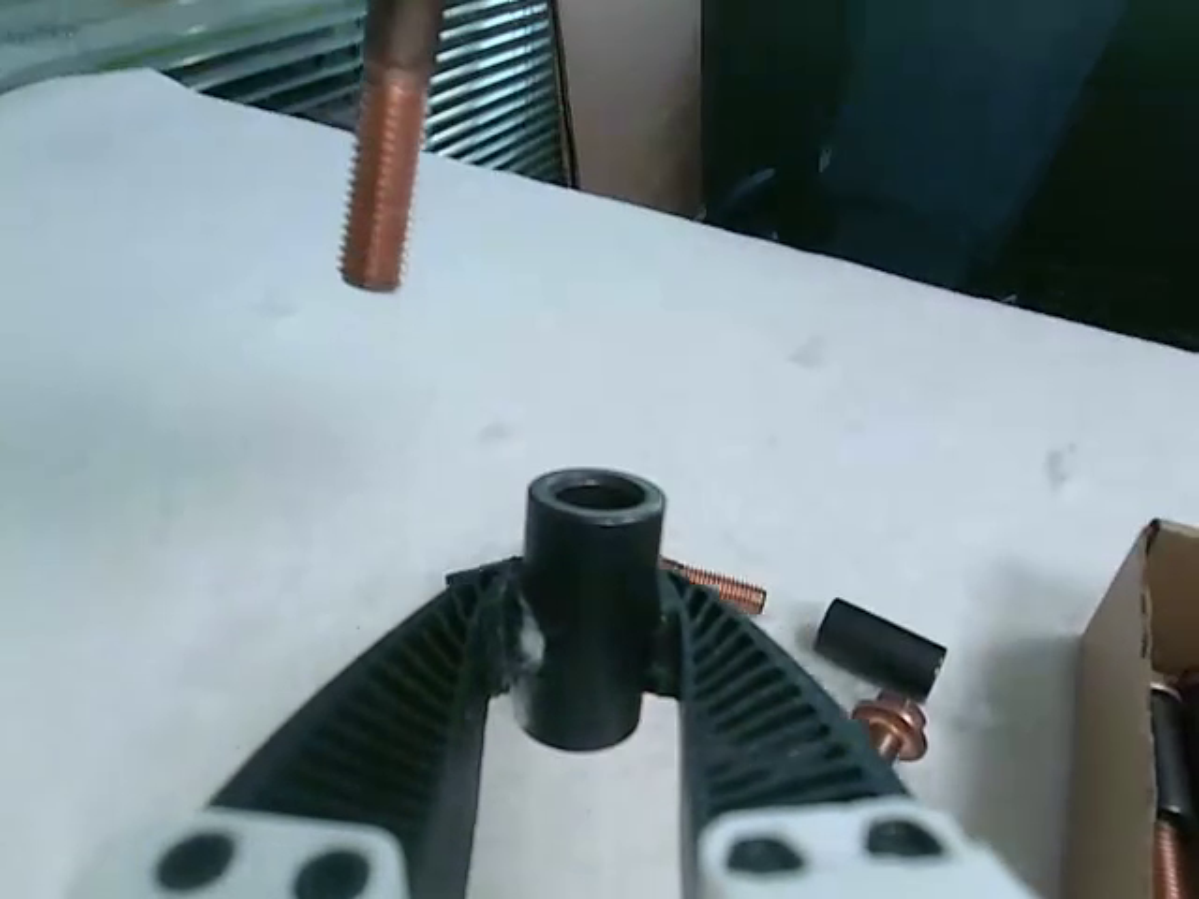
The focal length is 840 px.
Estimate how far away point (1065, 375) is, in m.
0.382
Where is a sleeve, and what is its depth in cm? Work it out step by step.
Location: (592, 532)
Endpoints: (585, 750), (596, 468)
Size in the image = √((596 − 585)² + (750 − 468)²) = 282 px
Actual size ≈ 4.3 cm
Distance from the camera = focal length × actual size ÷ size in the image = 840 × 4.3 ÷ 282 = 12.8 cm
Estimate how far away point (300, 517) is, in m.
0.291
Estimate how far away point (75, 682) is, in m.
0.237
